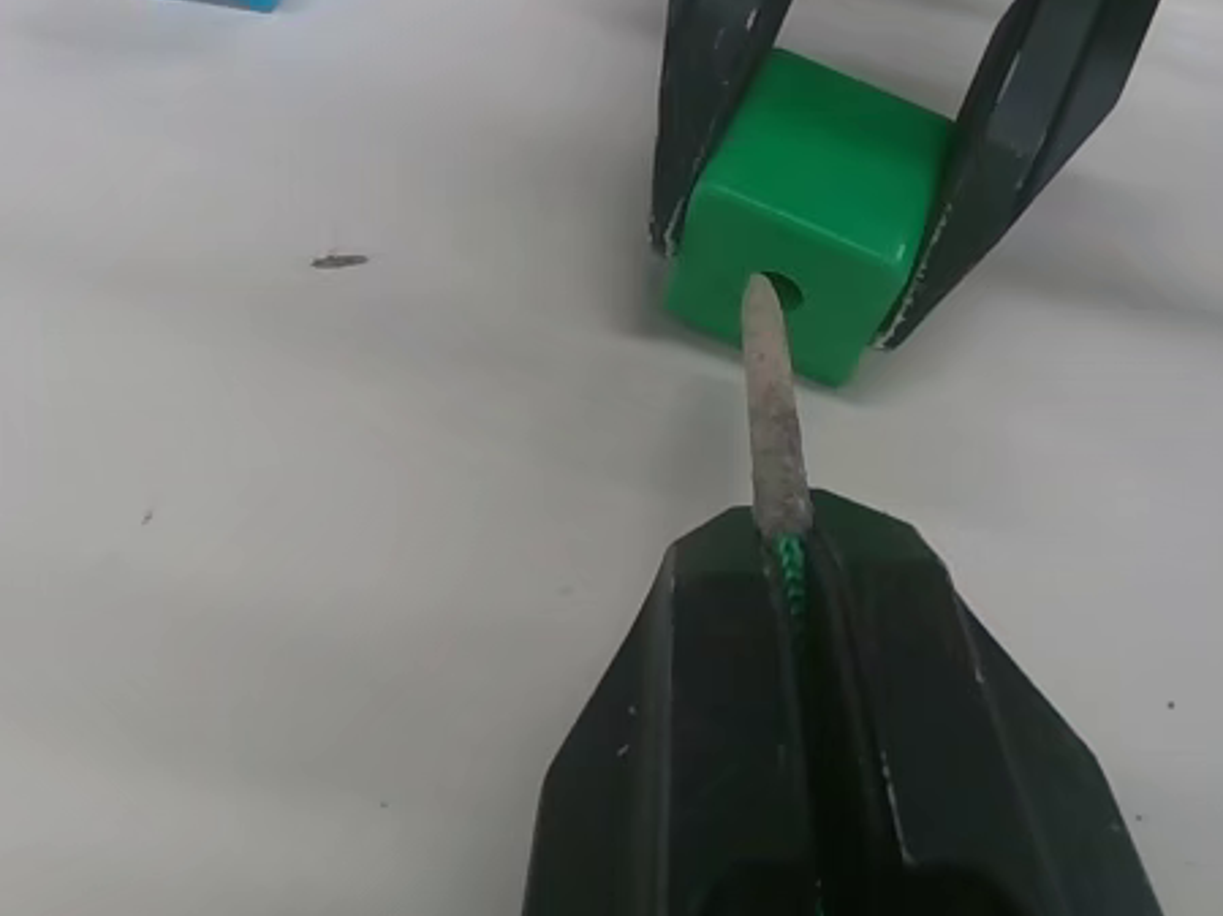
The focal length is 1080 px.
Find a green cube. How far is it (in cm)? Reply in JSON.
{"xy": [822, 180], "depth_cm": 13.1}
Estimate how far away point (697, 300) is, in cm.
14.4
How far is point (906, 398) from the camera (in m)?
0.150
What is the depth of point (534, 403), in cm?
14.1
